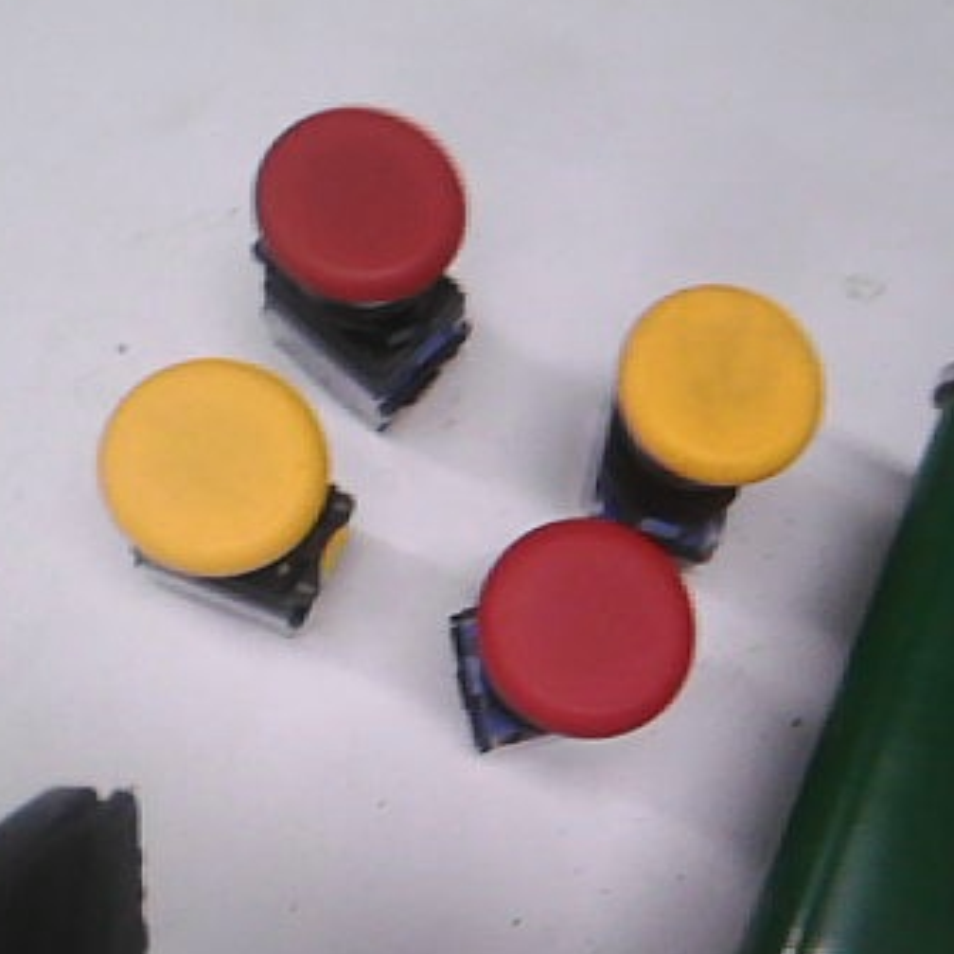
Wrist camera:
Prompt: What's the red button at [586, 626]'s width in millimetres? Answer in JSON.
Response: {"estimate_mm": 37}

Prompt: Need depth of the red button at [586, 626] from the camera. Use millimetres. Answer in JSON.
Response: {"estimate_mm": 237}

